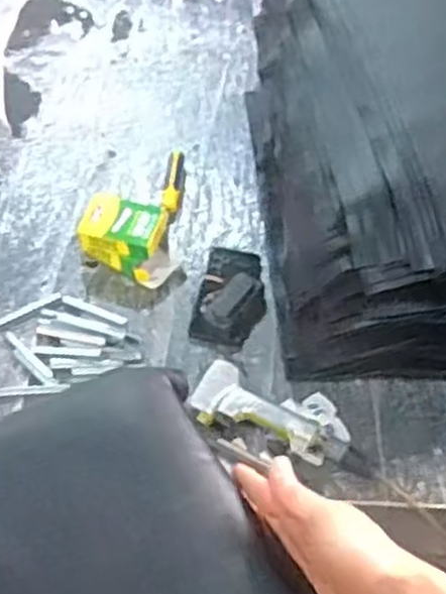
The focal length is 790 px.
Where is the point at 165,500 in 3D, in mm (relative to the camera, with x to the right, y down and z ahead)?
(-42, 150, 572)

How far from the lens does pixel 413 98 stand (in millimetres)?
1001

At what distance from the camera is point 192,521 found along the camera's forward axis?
56.5 cm

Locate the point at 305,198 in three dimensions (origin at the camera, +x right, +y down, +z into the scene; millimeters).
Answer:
(98, -116, 998)

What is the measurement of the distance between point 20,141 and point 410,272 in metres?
0.748

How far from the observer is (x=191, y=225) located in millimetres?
1262

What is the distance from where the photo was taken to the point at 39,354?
3.629 feet

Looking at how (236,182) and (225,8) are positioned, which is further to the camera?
(225,8)

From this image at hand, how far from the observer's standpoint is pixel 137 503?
0.565m

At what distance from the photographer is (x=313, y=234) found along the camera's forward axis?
38.44 inches

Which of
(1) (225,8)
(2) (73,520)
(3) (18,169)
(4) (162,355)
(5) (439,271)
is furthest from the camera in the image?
(1) (225,8)

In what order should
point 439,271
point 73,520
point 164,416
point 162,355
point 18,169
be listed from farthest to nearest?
point 18,169 > point 162,355 > point 439,271 > point 164,416 > point 73,520

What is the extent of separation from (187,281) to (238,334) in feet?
0.384

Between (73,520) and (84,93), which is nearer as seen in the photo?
(73,520)

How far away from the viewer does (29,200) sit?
4.227 feet

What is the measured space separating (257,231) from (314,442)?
384mm

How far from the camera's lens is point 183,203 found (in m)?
1.281

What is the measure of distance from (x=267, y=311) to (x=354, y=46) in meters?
0.359

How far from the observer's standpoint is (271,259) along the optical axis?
3.954 ft

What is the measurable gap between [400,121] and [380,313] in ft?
0.741

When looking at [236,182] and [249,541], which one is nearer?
[249,541]

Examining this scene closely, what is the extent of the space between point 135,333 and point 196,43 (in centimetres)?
63.7

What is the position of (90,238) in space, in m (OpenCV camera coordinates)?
(-0.197, -0.084, 1.185)
